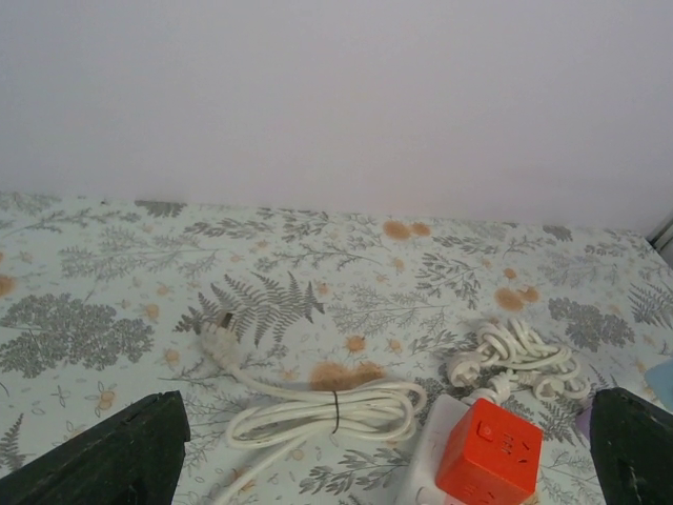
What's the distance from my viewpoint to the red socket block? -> 33.5 centimetres
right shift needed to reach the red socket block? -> yes
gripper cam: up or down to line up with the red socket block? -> down
